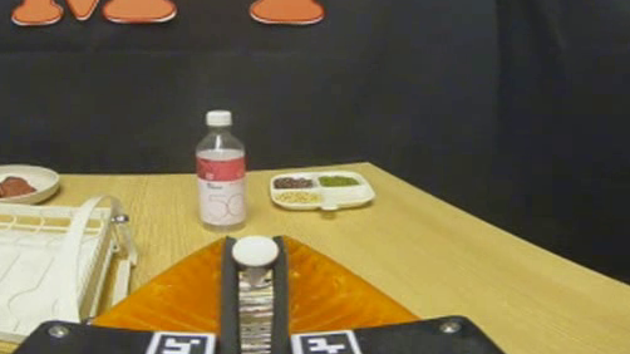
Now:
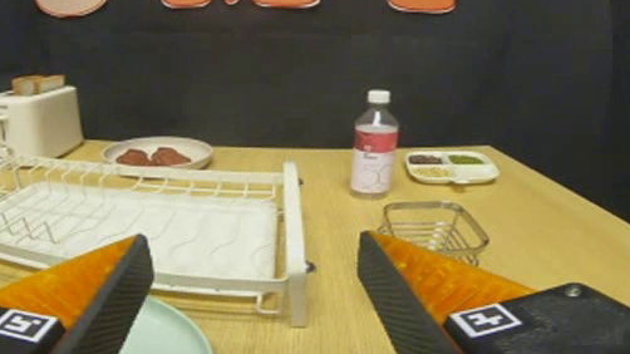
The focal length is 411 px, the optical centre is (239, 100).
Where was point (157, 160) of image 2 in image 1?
[1, 190]
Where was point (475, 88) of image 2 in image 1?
[347, 103]
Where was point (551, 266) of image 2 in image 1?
[435, 303]
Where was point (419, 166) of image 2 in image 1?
[285, 190]
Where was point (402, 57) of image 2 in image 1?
[264, 72]
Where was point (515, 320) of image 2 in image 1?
on the gripper
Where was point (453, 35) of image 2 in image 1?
[320, 48]
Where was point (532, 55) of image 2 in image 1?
[412, 66]
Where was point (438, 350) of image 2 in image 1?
on the gripper
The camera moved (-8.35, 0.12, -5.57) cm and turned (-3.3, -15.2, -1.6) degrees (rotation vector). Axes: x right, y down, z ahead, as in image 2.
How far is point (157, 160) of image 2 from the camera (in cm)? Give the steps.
In image 1: (1, 190)
Lens distortion: too large to triangulate
Estimated depth ~ 74.6 cm
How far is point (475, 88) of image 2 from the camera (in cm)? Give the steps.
In image 1: (347, 103)
Lens distortion: too large to triangulate
Estimated depth ~ 81.4 cm
